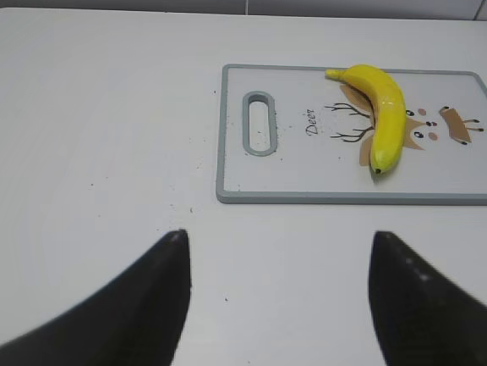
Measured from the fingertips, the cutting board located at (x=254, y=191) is 30.8cm away.
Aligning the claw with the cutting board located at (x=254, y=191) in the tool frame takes 2.3cm to the left and 11.5cm down.
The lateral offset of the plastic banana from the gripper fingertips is 12.0cm to the right.
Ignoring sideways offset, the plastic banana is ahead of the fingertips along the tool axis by 35.5cm.
